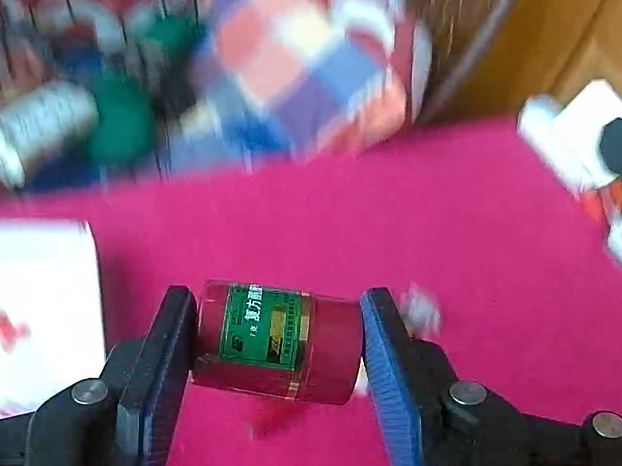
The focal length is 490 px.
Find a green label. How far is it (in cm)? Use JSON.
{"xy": [265, 323], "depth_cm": 10.9}
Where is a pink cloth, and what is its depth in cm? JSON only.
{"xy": [450, 212], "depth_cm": 51.0}
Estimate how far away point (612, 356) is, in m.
0.417
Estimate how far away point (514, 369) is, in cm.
39.2
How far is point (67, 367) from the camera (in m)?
0.318
